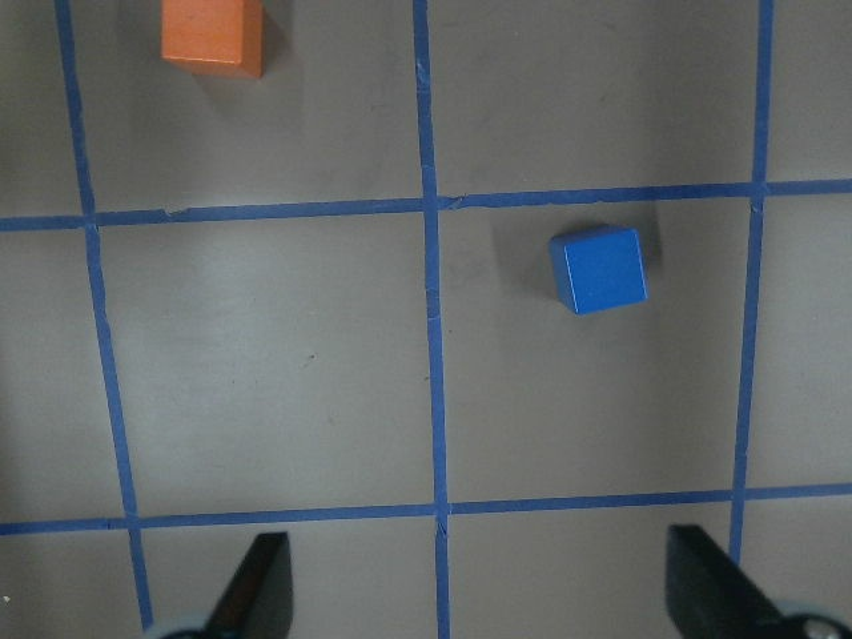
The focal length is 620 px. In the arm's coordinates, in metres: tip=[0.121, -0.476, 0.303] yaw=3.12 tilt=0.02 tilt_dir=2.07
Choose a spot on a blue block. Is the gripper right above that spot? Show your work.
Blue block: pixel (599, 272)
Going straight down, the gripper lands at: (441, 343)
Error right in the picture ≈ 0.104 m
Error up in the picture ≈ 0.054 m
Picture right, in the arm's axes = (cos(yaw), sin(yaw)) = (cos(3.12), sin(3.12)) = (-1.000, 0.022)
Picture up, in the arm's axes = (-sin(yaw), cos(yaw)) = (-0.022, -1.000)
Move = error right · picture right + error up · picture up = 0.104 · (-1.000, 0.022) + 0.054 · (-0.022, -1.000) = (-0.105, -0.052) m
Target = tip + move = (0.121, -0.476) + (-0.105, -0.052) = (0.016, -0.528) m
Length of the move = √((-0.105)² + (-0.052)²) = 0.117 m
Lined up (within 0.02 m)? 0.117 ≥ 0.02, so no
